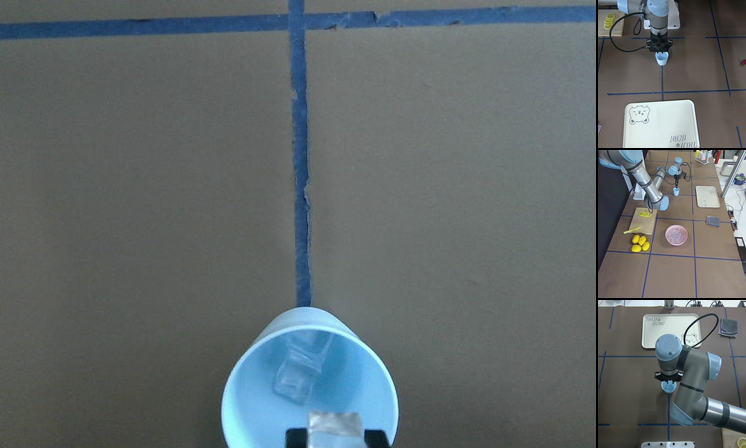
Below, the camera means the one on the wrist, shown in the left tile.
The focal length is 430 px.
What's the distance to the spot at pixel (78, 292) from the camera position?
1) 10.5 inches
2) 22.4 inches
1
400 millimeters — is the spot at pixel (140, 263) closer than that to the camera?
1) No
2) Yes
2
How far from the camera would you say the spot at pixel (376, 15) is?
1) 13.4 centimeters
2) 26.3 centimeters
2
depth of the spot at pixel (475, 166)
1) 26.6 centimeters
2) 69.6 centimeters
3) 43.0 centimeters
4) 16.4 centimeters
1
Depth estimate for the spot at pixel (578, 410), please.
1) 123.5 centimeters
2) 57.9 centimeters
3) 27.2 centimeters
3
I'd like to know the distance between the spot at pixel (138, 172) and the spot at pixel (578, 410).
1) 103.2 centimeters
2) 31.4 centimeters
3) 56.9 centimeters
2
